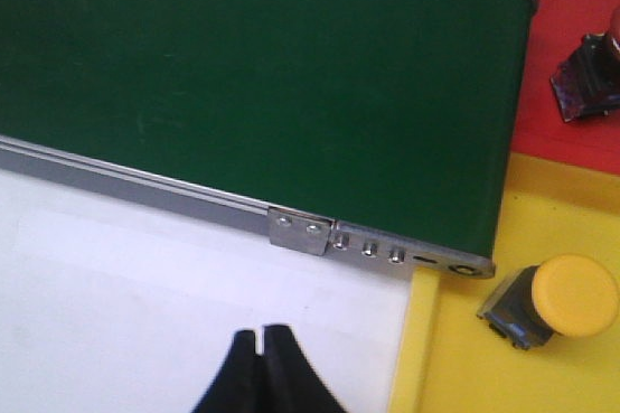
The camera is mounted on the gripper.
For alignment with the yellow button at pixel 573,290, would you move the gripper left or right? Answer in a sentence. Relative to the end effector, the yellow button at pixel 573,290 falls on the right.
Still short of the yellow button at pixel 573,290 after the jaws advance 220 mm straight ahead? no
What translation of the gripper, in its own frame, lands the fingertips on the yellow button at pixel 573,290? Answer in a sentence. In the end effector's own frame, reaching the yellow button at pixel 573,290 takes a move of 139 mm to the right, 47 mm down and 128 mm forward.
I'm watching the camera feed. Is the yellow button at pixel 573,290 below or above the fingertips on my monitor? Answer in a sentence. In the shot, the yellow button at pixel 573,290 is above the fingertips.
